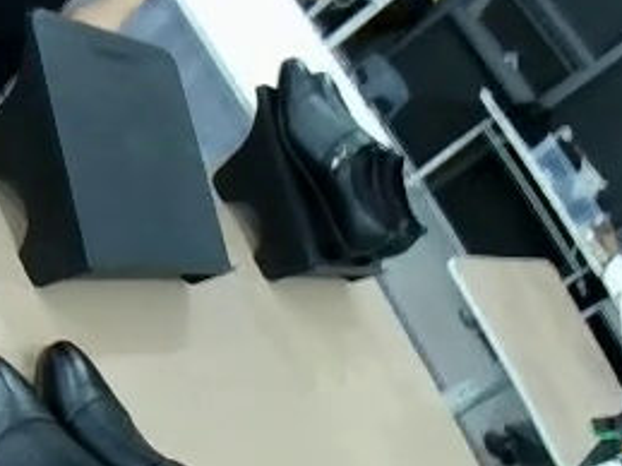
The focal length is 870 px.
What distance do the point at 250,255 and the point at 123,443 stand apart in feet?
1.586

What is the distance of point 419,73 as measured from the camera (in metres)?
5.216

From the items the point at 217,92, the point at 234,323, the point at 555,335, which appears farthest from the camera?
the point at 555,335

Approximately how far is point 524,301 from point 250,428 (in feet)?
5.874

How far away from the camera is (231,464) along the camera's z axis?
768 mm

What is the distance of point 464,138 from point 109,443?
4.700 metres

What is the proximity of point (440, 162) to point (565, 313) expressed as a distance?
96.45 inches

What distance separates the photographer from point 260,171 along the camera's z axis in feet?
3.473

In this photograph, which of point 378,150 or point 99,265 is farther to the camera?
point 378,150

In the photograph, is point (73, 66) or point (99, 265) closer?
point (99, 265)

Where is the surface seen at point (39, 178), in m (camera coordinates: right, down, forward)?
(-0.224, -0.048, 0.702)

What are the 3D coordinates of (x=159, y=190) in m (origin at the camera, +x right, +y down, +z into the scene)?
(-0.138, -0.040, 0.795)

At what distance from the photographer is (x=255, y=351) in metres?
0.922

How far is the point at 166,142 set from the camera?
0.838 metres

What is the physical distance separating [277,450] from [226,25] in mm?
919

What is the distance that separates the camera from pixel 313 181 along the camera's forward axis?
1.063 m

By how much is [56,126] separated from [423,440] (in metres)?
0.673

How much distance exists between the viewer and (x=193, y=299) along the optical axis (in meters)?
0.884

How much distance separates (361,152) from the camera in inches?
42.44

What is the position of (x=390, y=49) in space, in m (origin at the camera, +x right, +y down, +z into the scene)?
(0.499, -1.121, 5.254)

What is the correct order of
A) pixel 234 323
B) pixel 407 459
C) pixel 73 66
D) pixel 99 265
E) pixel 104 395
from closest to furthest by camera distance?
1. pixel 104 395
2. pixel 99 265
3. pixel 73 66
4. pixel 234 323
5. pixel 407 459

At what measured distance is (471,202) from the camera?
5.143 meters

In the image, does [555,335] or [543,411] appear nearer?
[543,411]
